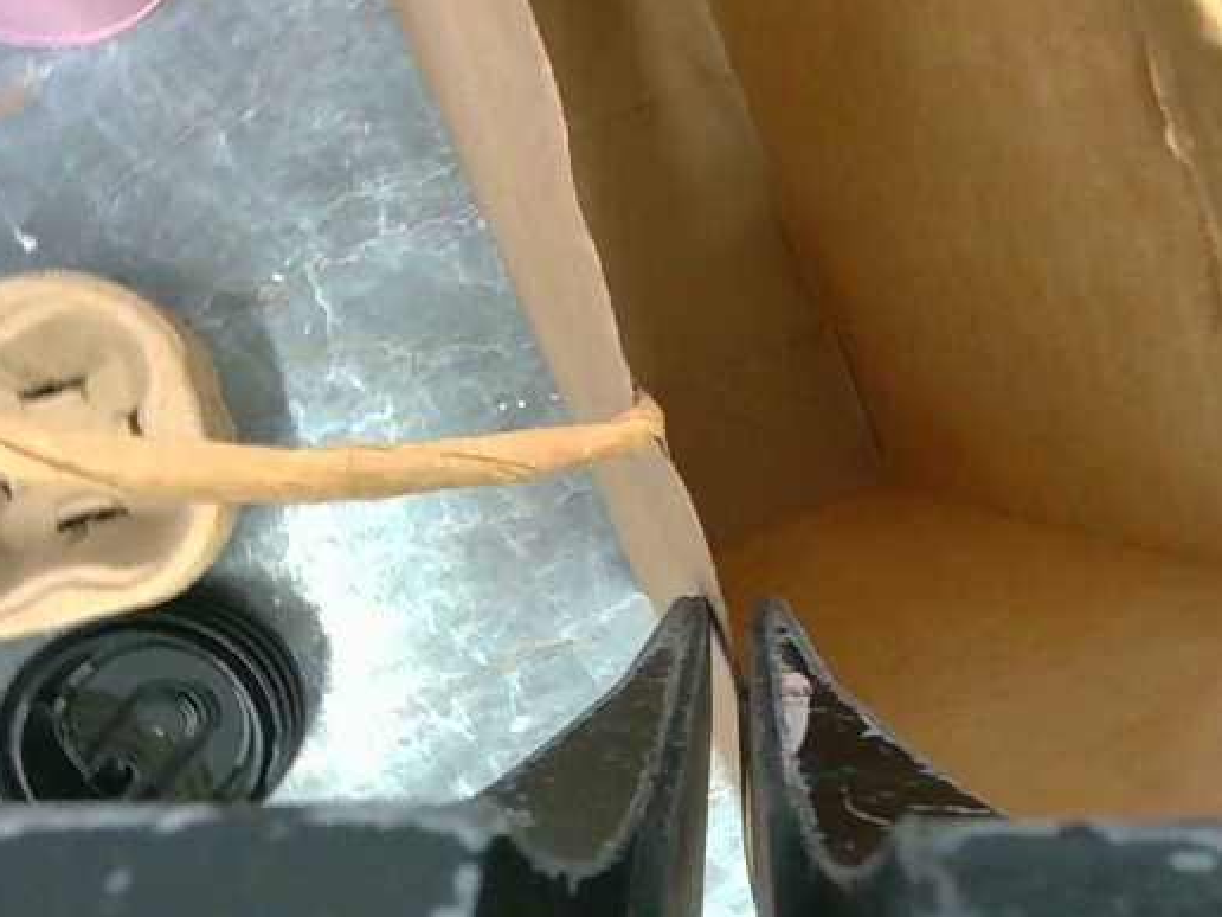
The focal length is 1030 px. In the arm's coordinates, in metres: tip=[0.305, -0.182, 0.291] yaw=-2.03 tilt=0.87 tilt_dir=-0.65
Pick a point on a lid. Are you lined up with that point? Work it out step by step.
Lid: pixel (157, 704)
Where the gripper would land, going straight down: (584, 512)
Gap right in the image: about -0.149 m
Gap up in the image: about -0.062 m
Image right, in the arm's axes = (cos(yaw), sin(yaw)) = (cos(-2.03), sin(-2.03)) = (-0.443, -0.896)
Image up, in the arm's axes = (-sin(yaw), cos(yaw)) = (0.896, -0.443)
Move = gap right * image right + gap up * image up = -0.149 * (-0.443, -0.896) + (-0.062) * (0.896, -0.443) = (0.010, 0.161) m
Goal = tip + move = (0.305, -0.182) + (0.010, 0.161) = (0.315, -0.021) m
Distance to move = sqrt(0.010^2 + 0.161^2) = 0.161 m
Lined up (within 0.02 m)? 0.161 >= 0.02, so no
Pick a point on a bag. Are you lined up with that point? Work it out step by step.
Bag: pixel (957, 190)
Where the gripper would land, going straight down: (584, 512)
Gap right in the image: about 0.082 m
Gap up in the image: about 0.092 m
Image right, in the arm's axes = (cos(yaw), sin(yaw)) = (cos(-2.03), sin(-2.03)) = (-0.443, -0.896)
Image up, in the arm's axes = (-sin(yaw), cos(yaw)) = (0.896, -0.443)
Move = gap right * image right + gap up * image up = 0.082 * (-0.443, -0.896) + 0.092 * (0.896, -0.443) = (0.046, -0.114) m
Goal = tip + move = (0.305, -0.182) + (0.046, -0.114) = (0.351, -0.296) m
Distance to move = sqrt(0.046^2 + (-0.114)^2) = 0.123 m
Lined up (within 0.02 m)? 0.123 >= 0.02, so no
